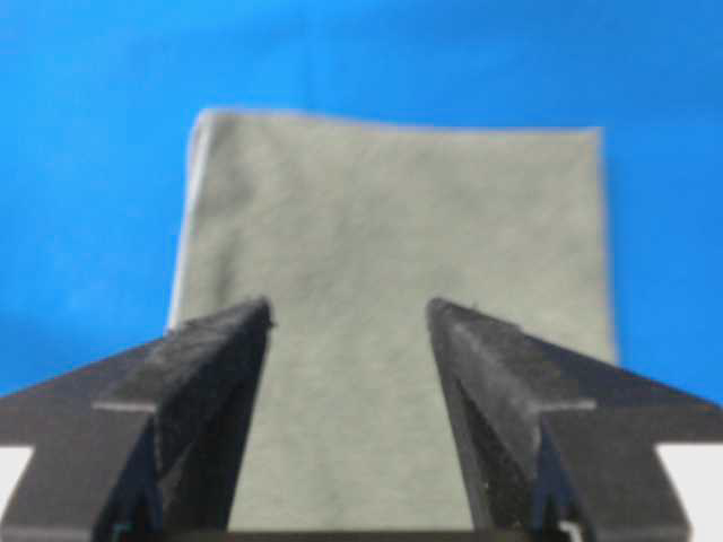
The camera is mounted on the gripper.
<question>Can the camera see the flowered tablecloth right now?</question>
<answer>no</answer>
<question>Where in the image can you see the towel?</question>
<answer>(395, 192)</answer>
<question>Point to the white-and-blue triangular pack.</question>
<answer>no white-and-blue triangular pack in this image</answer>
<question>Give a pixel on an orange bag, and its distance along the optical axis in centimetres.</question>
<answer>orange bag not found</answer>
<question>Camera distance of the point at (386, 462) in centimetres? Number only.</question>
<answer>37.7</answer>
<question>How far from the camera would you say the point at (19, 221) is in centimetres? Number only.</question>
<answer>41.6</answer>
